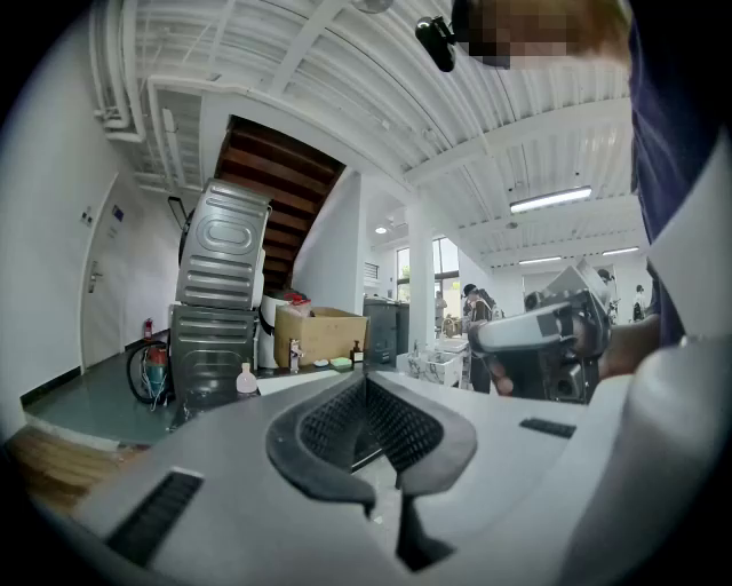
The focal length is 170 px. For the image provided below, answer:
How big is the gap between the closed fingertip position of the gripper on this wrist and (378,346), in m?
1.71

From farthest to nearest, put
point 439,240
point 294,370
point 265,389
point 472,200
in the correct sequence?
point 439,240
point 472,200
point 294,370
point 265,389

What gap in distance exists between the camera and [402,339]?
6.762ft

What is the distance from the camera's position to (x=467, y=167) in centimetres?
163.1

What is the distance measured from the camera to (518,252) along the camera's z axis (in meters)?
3.73

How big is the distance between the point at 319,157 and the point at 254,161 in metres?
0.67

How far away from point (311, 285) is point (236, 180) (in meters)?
1.50

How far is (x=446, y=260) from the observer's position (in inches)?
258.52

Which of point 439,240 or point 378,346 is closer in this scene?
point 378,346

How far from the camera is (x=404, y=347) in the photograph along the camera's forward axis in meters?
2.08

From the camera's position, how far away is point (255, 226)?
3.300ft

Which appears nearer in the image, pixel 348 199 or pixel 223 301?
pixel 223 301

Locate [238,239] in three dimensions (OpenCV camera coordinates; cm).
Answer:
(-81.0, -32.9, 93.4)

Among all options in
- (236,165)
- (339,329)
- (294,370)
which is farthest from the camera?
(236,165)

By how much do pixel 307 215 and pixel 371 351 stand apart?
1.80 meters

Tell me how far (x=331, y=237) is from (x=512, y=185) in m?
2.56

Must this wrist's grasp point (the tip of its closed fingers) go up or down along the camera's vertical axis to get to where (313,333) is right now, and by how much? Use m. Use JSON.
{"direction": "down", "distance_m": 0.198}

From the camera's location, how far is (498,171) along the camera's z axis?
4.497ft

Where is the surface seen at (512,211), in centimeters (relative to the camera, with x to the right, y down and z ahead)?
(199.3, -108.3, 178.1)

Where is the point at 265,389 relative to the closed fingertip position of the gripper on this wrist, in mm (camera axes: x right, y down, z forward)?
(-413, 349, 480)

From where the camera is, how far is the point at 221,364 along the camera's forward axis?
2.704 feet

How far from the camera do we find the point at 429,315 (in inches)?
74.86

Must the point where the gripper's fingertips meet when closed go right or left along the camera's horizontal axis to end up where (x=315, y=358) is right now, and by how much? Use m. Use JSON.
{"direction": "left", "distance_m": 0.311}

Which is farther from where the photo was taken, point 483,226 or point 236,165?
point 483,226

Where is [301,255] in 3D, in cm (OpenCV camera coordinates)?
(-100.6, -55.9, 259.4)

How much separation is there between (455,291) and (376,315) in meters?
5.61

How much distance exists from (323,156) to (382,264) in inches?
176.21
